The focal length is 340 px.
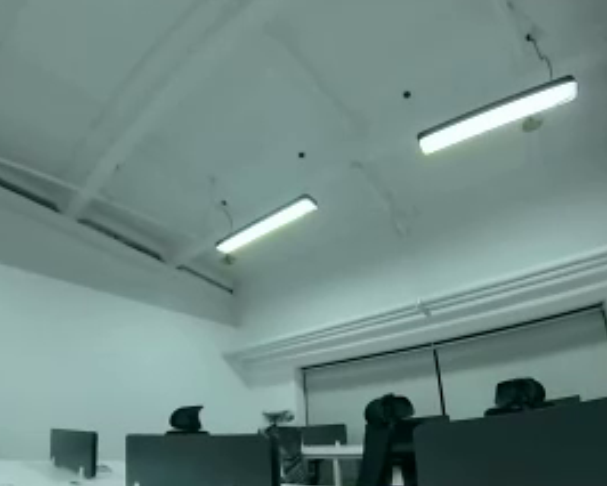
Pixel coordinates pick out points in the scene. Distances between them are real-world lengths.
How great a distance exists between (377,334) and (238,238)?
180.7 cm

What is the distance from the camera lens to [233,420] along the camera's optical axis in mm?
4038

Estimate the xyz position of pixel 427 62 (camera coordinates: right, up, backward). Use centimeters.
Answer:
(97.5, 139.4, -260.2)

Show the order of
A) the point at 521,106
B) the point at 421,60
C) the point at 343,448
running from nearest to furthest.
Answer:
the point at 521,106
the point at 421,60
the point at 343,448

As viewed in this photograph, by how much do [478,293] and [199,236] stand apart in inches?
120.88

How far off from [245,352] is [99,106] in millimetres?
3168

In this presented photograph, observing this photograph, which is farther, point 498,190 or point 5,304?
point 498,190

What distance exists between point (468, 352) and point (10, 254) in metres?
4.774

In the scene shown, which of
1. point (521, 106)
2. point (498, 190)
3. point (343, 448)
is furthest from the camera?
point (498, 190)

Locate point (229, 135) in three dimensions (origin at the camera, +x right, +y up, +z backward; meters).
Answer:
(-0.632, 0.967, -3.027)

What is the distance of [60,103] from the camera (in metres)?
2.430

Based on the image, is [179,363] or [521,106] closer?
[521,106]

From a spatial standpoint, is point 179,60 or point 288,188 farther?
point 288,188

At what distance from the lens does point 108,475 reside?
130.2 centimetres

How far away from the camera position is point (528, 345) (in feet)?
10.226

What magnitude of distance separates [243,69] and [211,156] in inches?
36.68

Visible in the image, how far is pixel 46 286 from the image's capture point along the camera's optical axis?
2.830m

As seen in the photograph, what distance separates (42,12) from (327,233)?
357.8cm

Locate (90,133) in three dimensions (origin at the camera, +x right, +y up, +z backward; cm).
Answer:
(-184.4, 105.7, -271.8)

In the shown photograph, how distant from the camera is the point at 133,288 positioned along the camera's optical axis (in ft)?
12.070

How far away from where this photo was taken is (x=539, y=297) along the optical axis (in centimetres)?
301.6

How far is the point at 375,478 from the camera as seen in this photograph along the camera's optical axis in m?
1.401

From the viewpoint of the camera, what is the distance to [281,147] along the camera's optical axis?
10.531 feet
